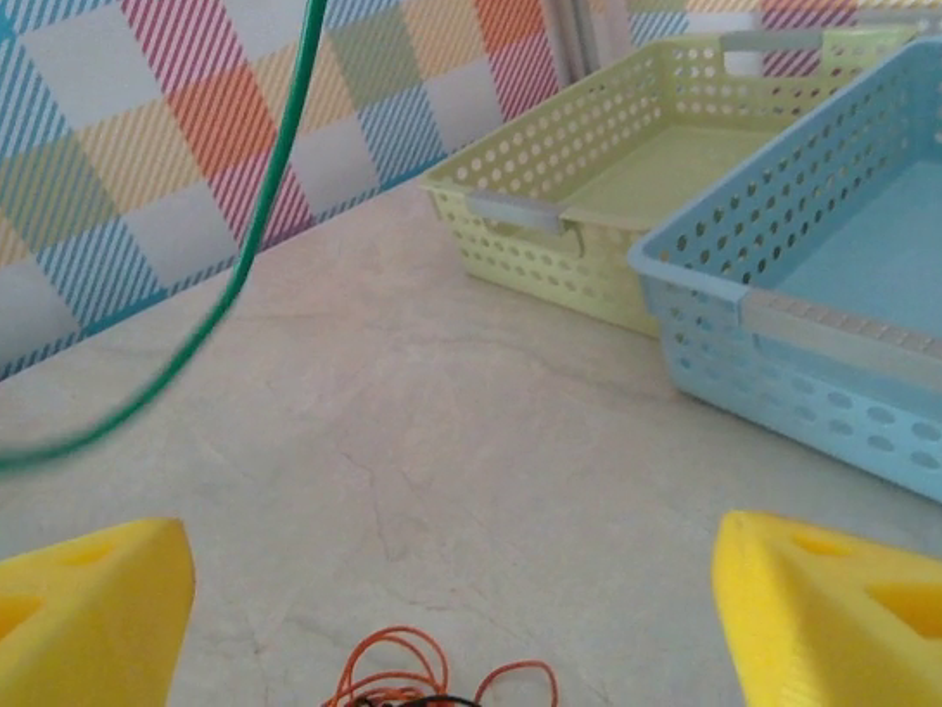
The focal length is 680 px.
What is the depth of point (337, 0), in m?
0.687
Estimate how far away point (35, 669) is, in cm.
6.1
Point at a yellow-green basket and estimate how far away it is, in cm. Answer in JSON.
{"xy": [699, 118], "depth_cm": 59.6}
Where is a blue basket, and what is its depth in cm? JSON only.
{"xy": [821, 327], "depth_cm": 23.2}
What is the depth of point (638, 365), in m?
0.370
